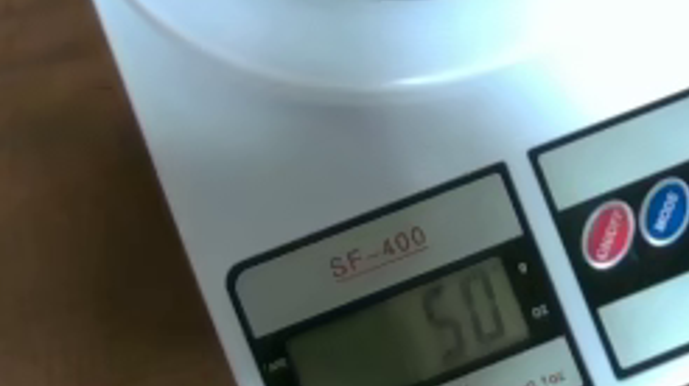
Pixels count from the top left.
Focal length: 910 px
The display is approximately 1.9 cm in width.
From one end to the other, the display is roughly 5.1 cm.
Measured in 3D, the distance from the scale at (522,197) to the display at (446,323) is 3.3 cm.
